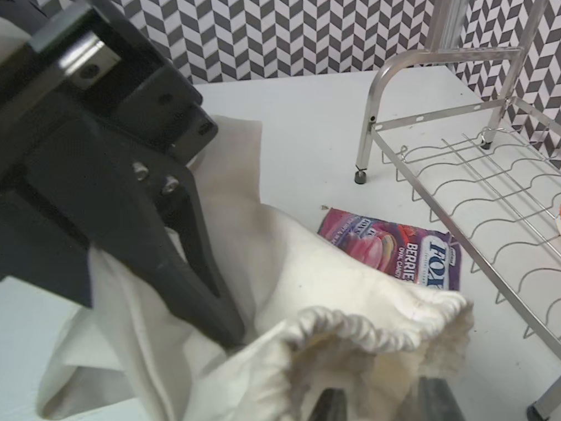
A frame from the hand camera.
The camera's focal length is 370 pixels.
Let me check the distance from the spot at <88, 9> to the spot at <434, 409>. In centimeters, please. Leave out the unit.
13.8

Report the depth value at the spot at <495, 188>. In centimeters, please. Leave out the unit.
48.0

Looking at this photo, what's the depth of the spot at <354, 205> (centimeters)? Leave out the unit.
45.6

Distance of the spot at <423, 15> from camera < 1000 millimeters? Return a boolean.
True

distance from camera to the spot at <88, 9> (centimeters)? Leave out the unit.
12.1

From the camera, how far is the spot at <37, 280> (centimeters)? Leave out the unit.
12.9

